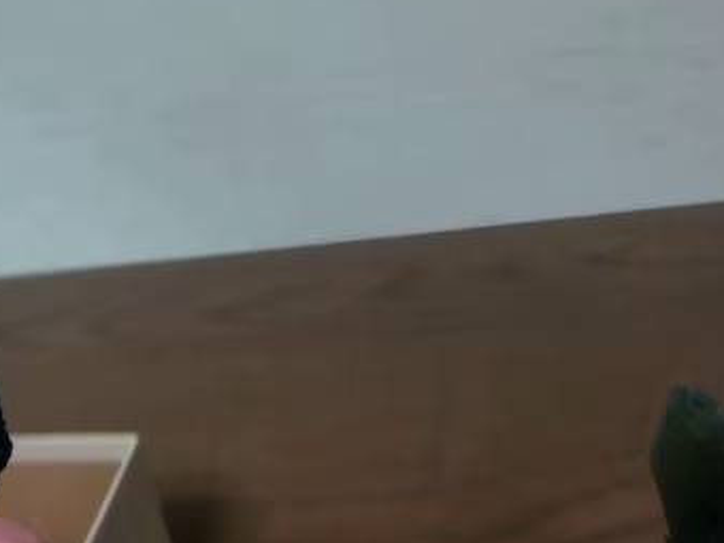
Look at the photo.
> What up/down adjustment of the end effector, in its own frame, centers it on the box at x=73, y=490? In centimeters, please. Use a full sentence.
The end-effector-frame vertical offset from the gripper line to the box comes out to 17.0 cm down.
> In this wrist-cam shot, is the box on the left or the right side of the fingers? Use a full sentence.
In the photo, the box is found to the left of the gripper.
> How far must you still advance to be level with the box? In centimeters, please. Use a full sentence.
Projected onto the approach axis, the distance from the fingertips to the box comes to 13.9 cm.
